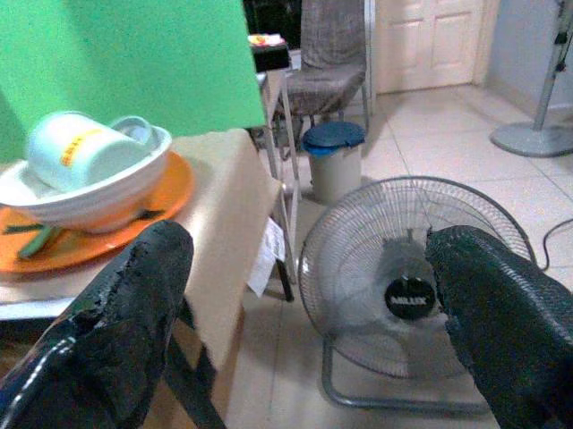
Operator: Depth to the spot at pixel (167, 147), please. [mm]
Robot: 338 mm.
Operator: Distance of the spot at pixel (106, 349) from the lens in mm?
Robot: 60 mm.
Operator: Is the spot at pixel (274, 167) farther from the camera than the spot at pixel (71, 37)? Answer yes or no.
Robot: Yes.
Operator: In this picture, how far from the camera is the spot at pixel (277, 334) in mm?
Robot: 1008 mm.
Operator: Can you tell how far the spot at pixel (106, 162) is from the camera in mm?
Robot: 312 mm.
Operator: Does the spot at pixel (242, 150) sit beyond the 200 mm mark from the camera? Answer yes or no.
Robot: Yes.
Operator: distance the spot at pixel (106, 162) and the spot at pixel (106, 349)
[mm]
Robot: 289 mm.
